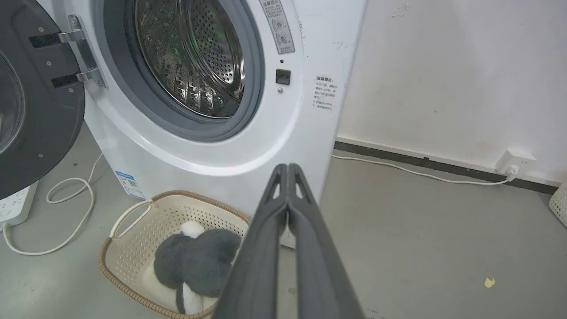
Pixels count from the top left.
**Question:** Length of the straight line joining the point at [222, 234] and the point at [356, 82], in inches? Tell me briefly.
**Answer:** About 27.0in.

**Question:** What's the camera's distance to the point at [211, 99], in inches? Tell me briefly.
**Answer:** Estimated at 23.6in.

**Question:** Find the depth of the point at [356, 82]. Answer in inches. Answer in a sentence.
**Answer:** It's about 31.5in away.

